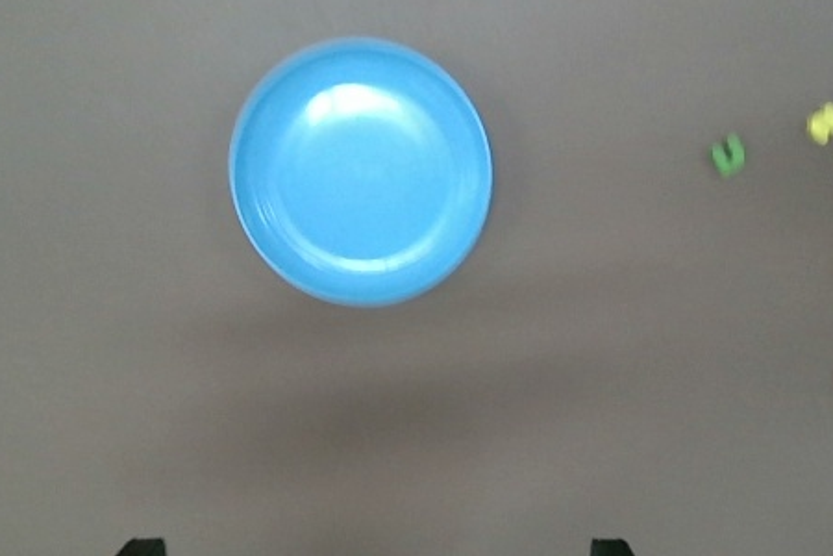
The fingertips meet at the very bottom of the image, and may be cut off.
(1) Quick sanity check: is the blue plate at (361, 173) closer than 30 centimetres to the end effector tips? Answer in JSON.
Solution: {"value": false}
